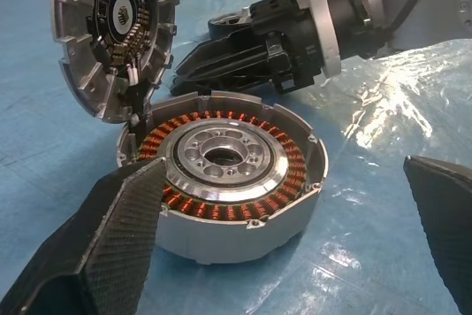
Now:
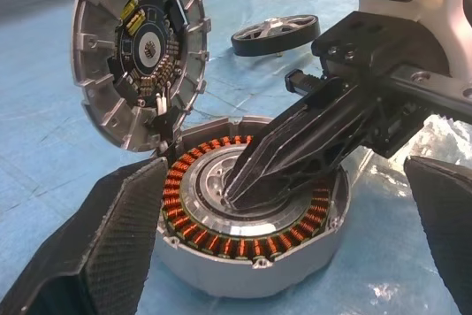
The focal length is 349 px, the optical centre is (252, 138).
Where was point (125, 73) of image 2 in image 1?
[100, 37]
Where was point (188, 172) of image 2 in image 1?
[163, 146]
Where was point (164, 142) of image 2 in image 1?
[135, 116]
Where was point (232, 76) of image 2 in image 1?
hidden
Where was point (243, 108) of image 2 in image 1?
hidden
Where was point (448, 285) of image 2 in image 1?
on the gripper
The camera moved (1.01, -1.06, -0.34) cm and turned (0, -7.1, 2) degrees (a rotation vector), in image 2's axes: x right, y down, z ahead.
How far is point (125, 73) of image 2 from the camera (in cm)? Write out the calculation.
In image 1: (100, 37)
Lens distortion: small
Without the rotation = (100, 37) rotated by (0, 7.1, -2) degrees = (146, 46)
Shift in y = 46 - 73 = -27 px
Pixels from centre = 46 - 138 = -92 px
Depth = (focal length * move down - pixels from centre * move ahead) / shift = (349 * (-1.06) - (-92) * (-0.34)) / (-27) = (-369.94 - 31.28) / (-27) = -401.22 / (-27) = 14.9 cm
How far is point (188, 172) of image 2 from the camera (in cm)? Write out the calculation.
In image 1: (163, 146)
Lens distortion: small
Without the rotation = (163, 146) rotated by (0, 7.1, -2) degrees = (208, 148)
Shift in y = 148 - 172 = -24 px
Pixels from centre = 148 - 138 = 10 px
Depth = (focal length * move down - pixels from centre * move ahead) / shift = (349 * (-1.06) - 10 * (-0.34)) / (-24) = (-369.94 - (-3.4)) / (-24) = -366.54 / (-24) = 15.3 cm
